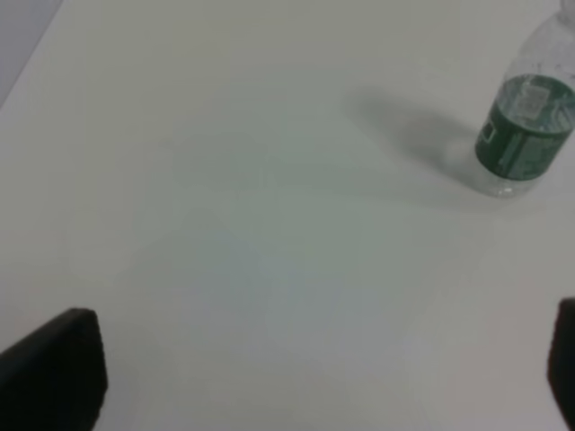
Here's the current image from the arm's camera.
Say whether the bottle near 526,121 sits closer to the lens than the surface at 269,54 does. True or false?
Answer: true
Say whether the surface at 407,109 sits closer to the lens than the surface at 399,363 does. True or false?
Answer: false
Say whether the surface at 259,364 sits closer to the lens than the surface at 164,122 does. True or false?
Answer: true
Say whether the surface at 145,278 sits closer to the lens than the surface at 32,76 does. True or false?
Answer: true
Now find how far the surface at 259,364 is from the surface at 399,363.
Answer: 0.08 meters
